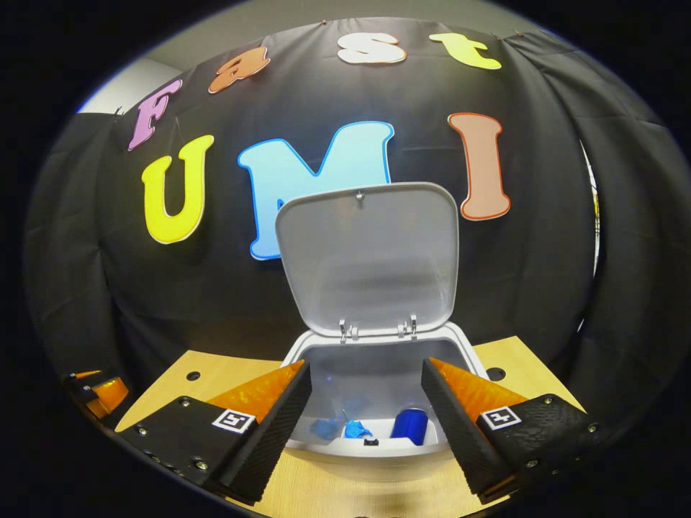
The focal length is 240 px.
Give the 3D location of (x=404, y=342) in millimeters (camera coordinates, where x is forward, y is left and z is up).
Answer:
(249, -68, -112)

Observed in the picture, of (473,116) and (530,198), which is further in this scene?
(530,198)

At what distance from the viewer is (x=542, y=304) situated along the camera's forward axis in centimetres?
47.3

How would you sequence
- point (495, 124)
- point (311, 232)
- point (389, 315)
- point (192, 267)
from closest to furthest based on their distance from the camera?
1. point (311, 232)
2. point (389, 315)
3. point (495, 124)
4. point (192, 267)

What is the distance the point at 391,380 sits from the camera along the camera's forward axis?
11.17 inches

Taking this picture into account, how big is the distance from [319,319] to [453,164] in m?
0.43

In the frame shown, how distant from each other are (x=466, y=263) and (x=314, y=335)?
39.2cm

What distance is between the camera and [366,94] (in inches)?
15.29

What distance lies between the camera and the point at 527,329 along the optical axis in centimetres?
50.2

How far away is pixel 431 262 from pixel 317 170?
335 millimetres

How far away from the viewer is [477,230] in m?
0.46

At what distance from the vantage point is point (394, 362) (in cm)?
26.8

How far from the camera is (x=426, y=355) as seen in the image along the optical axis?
0.26 meters

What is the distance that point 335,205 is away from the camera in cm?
20.2

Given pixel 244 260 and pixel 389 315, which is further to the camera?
pixel 244 260

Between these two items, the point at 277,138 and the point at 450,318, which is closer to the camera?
the point at 277,138

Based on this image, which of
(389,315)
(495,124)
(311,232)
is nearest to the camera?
(311,232)

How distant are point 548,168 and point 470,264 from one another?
0.39 metres

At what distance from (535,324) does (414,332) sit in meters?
0.56

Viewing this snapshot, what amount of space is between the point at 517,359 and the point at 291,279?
59.9 centimetres

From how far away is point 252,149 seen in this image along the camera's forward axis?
0.43 m

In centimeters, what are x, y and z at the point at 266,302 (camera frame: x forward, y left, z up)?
(52.3, 19.1, -11.7)

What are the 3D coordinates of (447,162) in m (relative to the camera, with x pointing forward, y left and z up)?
(0.416, -0.211, 0.237)
